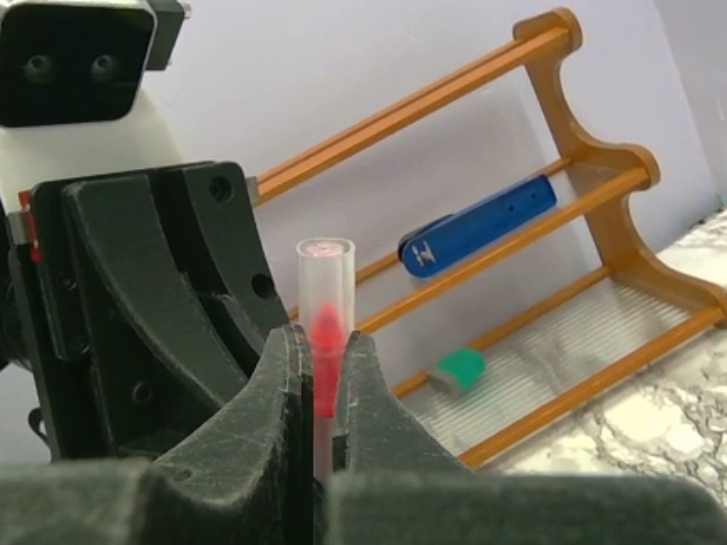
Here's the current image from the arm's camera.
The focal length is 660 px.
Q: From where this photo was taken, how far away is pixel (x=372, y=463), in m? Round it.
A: Around 0.08 m
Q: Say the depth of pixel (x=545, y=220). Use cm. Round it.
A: Around 61 cm
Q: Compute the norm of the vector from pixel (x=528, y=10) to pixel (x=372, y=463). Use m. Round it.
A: Around 0.77 m
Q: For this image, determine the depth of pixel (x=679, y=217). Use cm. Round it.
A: Around 76 cm
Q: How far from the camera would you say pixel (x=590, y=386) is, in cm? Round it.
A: Around 56 cm
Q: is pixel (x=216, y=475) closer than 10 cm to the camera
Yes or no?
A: Yes
